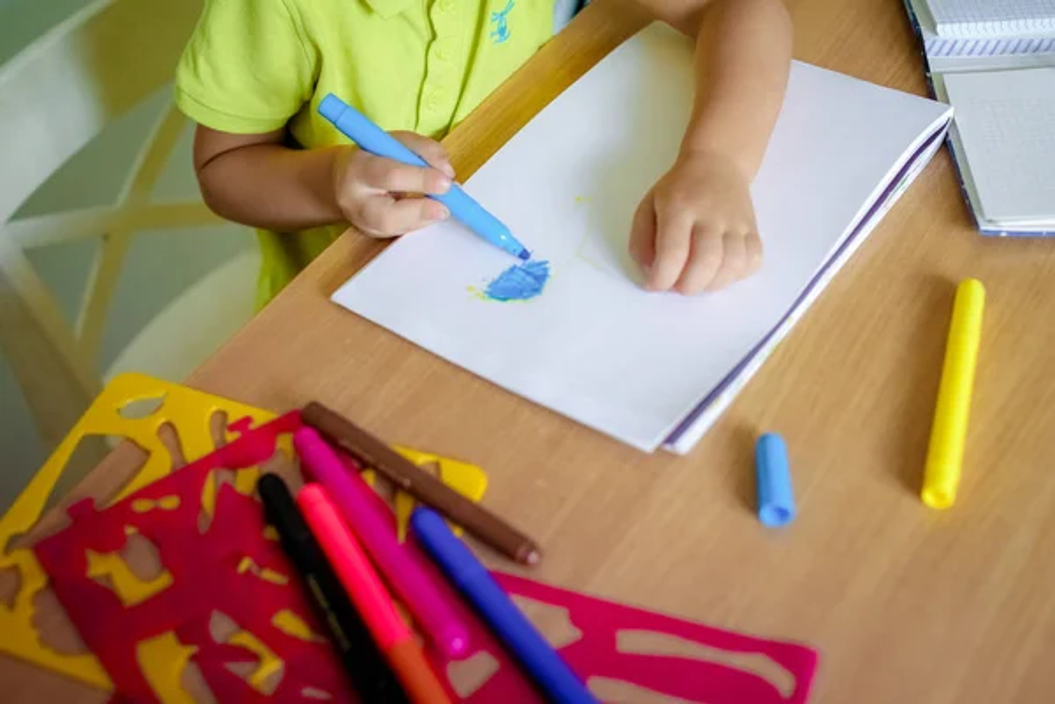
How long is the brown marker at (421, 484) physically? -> Approximately 14.3 cm.
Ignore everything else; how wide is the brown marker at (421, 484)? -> About 1.3 cm.
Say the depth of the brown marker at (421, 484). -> About 77.4 cm.
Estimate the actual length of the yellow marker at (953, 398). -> Around 12.0 cm, longest side.
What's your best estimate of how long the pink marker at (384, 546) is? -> About 13.9 cm.
